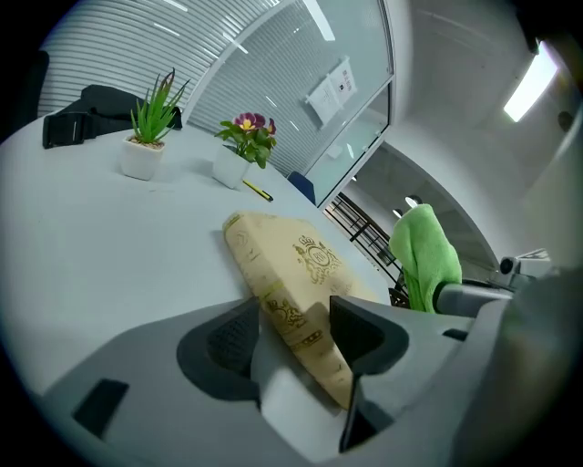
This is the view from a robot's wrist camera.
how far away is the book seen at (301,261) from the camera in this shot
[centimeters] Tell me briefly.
The estimated depth of the book seen at (301,261) from the camera is 11.9 cm.
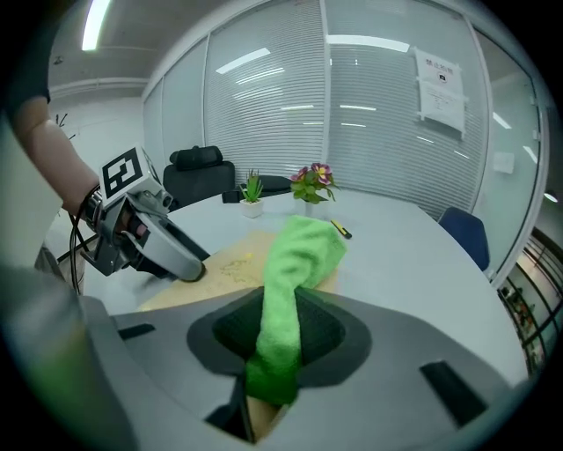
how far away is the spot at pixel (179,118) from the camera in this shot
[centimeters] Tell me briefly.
The estimated depth of the spot at pixel (179,118) from the camera is 106.7 cm.
